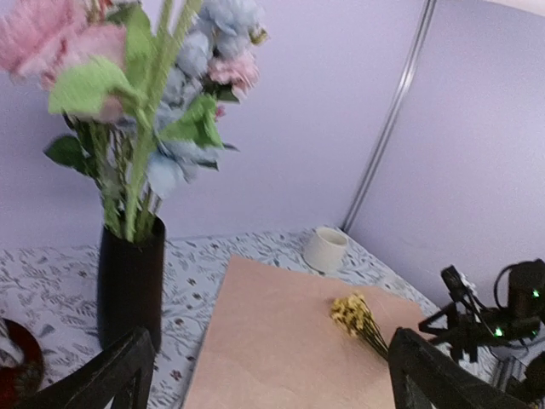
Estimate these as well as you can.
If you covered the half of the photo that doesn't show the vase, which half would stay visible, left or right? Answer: Left.
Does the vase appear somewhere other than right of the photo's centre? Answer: Yes.
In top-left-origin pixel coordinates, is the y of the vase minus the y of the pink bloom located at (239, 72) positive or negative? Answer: Positive.
